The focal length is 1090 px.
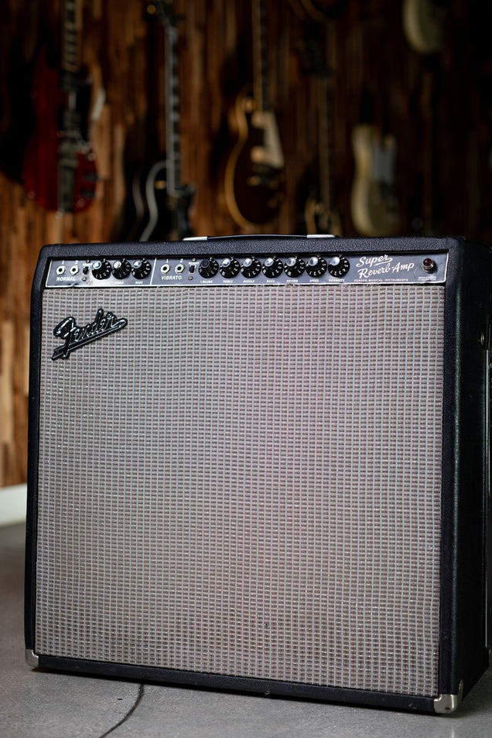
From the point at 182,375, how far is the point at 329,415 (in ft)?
0.69

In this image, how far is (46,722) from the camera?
1351 mm

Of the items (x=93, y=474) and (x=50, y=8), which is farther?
(x=50, y=8)

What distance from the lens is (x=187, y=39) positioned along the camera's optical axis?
3.44m

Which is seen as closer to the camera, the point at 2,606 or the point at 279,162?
the point at 2,606

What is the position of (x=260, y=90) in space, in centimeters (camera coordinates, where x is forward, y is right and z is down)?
(368, 5, -94)

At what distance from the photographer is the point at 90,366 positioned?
1.50m

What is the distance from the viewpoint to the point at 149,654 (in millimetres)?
1477

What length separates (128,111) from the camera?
321 centimetres

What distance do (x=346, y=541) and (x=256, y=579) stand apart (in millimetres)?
133

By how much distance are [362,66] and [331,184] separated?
635 millimetres

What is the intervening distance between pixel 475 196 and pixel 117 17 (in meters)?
2.84

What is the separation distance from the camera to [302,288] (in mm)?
1392

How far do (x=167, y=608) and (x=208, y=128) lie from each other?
2.34 meters

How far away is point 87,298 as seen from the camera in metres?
1.50

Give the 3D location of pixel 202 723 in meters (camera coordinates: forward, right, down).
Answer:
(1.34, -0.05, 0.44)

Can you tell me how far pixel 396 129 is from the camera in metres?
4.76

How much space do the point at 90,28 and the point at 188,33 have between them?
0.45 m

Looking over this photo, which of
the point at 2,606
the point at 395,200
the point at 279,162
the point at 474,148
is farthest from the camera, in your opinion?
the point at 474,148

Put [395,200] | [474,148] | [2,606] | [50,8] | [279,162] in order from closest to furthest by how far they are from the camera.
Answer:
[2,606]
[50,8]
[279,162]
[395,200]
[474,148]

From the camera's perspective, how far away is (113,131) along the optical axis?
3154 millimetres

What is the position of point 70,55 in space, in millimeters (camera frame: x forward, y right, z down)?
(2926, -472, -842)

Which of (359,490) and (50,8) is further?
(50,8)
